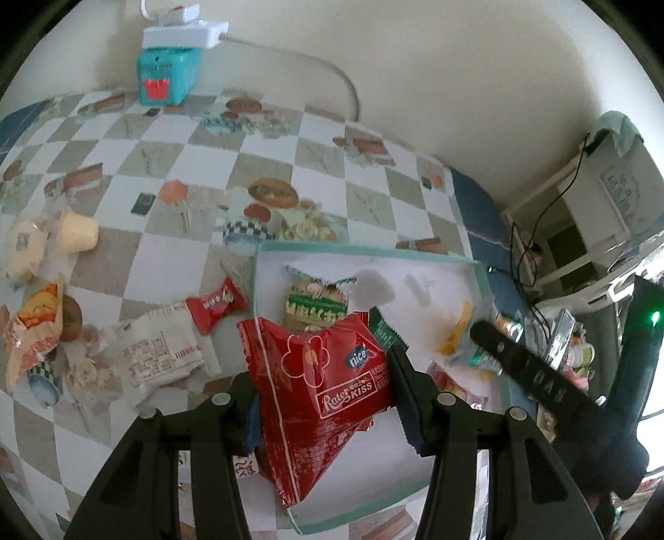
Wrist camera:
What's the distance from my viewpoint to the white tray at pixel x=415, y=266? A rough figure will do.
about 29 centimeters
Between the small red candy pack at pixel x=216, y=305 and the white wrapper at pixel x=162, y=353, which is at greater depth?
the small red candy pack
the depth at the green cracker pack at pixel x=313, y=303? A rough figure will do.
about 19 centimeters
